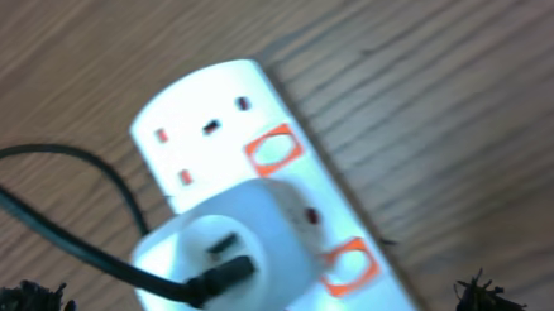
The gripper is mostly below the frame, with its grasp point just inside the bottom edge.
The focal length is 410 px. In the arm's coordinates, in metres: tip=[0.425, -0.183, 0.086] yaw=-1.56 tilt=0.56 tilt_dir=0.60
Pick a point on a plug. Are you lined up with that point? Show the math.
Plug: pixel (239, 242)
Spot straight below the gripper: (299, 268)
Offset right in the image ≈ -0.019 m
Offset up in the image ≈ 0.008 m
Image right, in the arm's axes = (cos(yaw), sin(yaw)) = (cos(-1.56), sin(-1.56)) = (0.011, -1.000)
Image up, in the arm's axes = (-sin(yaw), cos(yaw)) = (1.000, 0.011)
Move = offset right * image right + offset up * image up = -0.019 * (0.011, -1.000) + 0.008 * (1.000, 0.011) = (0.008, 0.019) m
New position = tip + move = (0.425, -0.183) + (0.008, 0.019) = (0.433, -0.164) m
Distance to move = sqrt(0.008^2 + 0.019^2) = 0.021 m
Lined up (within 0.02 m)? 0.021 >= 0.02, so no
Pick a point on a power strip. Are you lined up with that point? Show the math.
Power strip: pixel (216, 132)
Spot straight below the gripper: (299, 268)
Offset right in the image ≈ -0.043 m
Offset up in the image ≈ 0.047 m
Image right, in the arm's axes = (cos(yaw), sin(yaw)) = (cos(-1.56), sin(-1.56)) = (0.011, -1.000)
Image up, in the arm's axes = (-sin(yaw), cos(yaw)) = (1.000, 0.011)
Move = offset right * image right + offset up * image up = -0.043 * (0.011, -1.000) + 0.047 * (1.000, 0.011) = (0.047, 0.044) m
New position = tip + move = (0.425, -0.183) + (0.047, 0.044) = (0.472, -0.139) m
Distance to move = sqrt(0.047^2 + 0.044^2) = 0.064 m
Lined up (within 0.02 m)? 0.064 >= 0.02, so no
